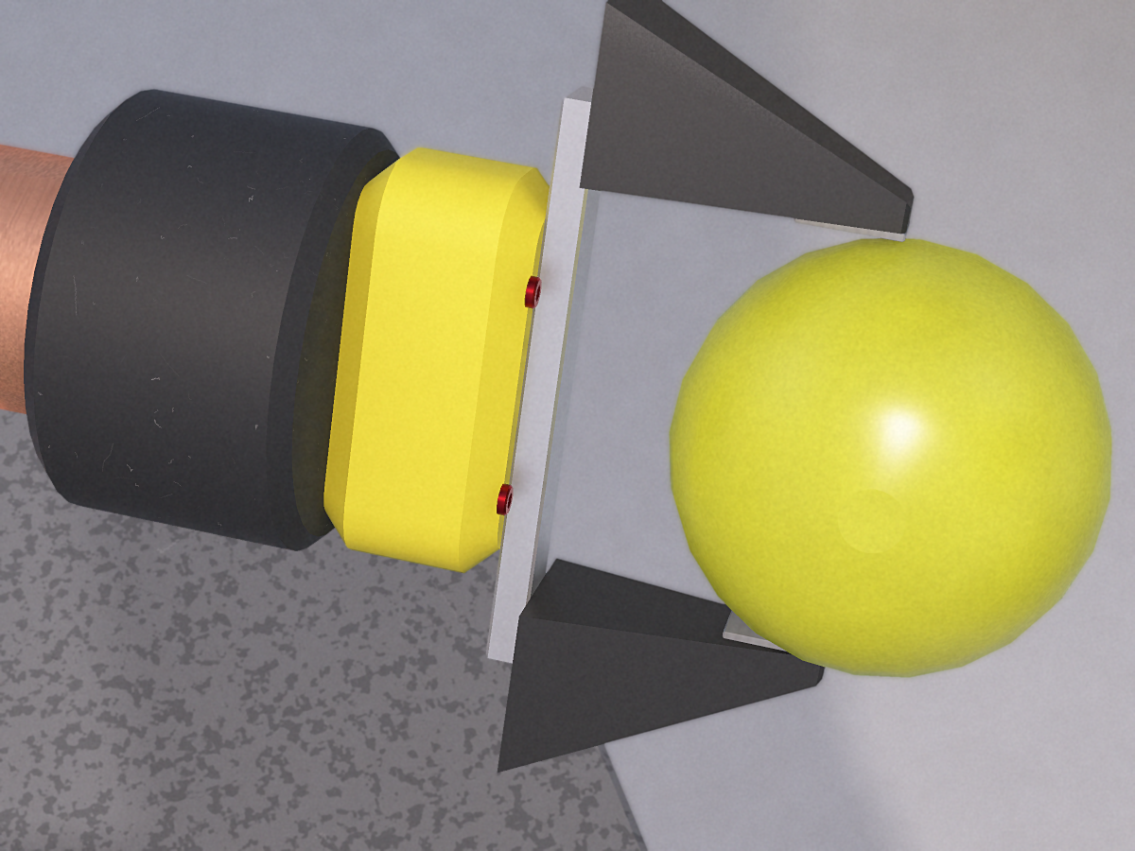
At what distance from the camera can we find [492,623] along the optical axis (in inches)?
14.63

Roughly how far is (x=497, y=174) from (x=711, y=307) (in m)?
1.35

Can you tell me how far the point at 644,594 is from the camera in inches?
14.88

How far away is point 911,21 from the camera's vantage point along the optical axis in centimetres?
186.1

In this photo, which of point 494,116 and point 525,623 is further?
point 494,116

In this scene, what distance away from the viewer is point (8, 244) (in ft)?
1.17

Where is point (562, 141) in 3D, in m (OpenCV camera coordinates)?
(-0.001, -0.043, 0.347)

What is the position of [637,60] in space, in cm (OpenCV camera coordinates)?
(1.0, -5.3, 33.4)

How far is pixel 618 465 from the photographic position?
161.9 centimetres

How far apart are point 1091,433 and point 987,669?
48.48 inches

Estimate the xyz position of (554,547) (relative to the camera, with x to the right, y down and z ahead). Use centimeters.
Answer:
(-0.9, 8.5, 158.1)

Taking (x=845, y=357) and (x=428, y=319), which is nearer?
(x=845, y=357)

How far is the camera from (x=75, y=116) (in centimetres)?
179.0

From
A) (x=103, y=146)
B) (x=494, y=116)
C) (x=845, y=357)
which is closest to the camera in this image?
(x=845, y=357)

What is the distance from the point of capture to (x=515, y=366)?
13.93 inches

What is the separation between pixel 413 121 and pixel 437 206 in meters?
1.46

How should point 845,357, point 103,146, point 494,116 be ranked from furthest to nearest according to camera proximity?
point 494,116 → point 103,146 → point 845,357

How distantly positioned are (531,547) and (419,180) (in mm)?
62

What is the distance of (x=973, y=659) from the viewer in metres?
0.34

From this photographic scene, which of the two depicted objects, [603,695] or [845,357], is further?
[603,695]

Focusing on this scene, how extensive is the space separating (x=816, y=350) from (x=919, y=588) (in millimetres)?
37

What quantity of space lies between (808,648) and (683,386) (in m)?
0.04

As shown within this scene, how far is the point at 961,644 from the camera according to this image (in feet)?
1.10
